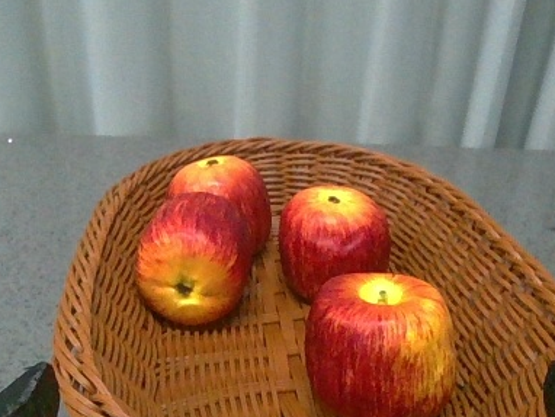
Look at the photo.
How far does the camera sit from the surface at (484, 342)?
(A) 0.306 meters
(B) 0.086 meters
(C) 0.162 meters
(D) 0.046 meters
A
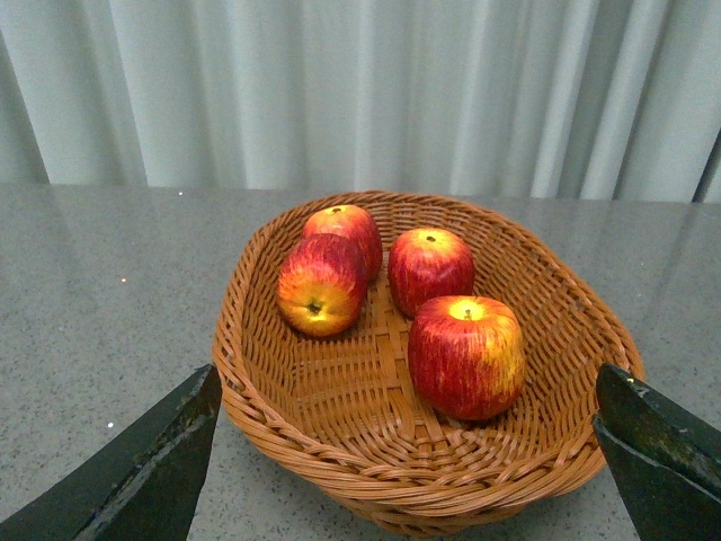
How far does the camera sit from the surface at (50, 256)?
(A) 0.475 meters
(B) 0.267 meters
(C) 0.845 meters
A
